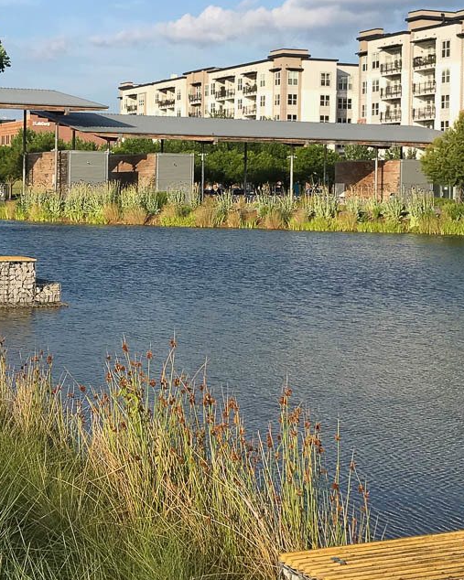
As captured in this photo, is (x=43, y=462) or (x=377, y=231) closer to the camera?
(x=43, y=462)

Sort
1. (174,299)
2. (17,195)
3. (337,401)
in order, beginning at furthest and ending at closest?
(17,195)
(174,299)
(337,401)

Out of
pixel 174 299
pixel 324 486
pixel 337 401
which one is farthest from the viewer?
pixel 174 299

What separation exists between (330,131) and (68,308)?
143 ft

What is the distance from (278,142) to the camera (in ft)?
189

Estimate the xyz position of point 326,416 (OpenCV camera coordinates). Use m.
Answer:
(0.69, 0.94, 8.42)

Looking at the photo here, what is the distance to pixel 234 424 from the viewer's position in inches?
277

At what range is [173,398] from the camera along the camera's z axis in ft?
20.6

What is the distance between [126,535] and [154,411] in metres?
1.32

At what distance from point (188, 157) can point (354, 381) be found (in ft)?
123

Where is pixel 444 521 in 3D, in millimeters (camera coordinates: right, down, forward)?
(1088, 1193, 5945)

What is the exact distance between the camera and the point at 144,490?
467 centimetres

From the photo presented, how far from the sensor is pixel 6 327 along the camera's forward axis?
41.8ft

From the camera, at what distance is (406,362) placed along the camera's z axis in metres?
11.5

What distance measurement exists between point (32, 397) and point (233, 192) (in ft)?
165

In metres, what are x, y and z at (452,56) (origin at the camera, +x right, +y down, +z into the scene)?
(14.29, -15.24, 72.71)

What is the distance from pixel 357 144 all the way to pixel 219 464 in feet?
182

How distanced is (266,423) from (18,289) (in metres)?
8.39

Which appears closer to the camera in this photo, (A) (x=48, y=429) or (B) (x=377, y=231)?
(A) (x=48, y=429)

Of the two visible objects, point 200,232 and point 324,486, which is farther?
point 200,232

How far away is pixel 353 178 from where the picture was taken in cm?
5457

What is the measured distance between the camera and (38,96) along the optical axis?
2073 inches

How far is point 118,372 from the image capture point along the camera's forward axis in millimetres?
6826
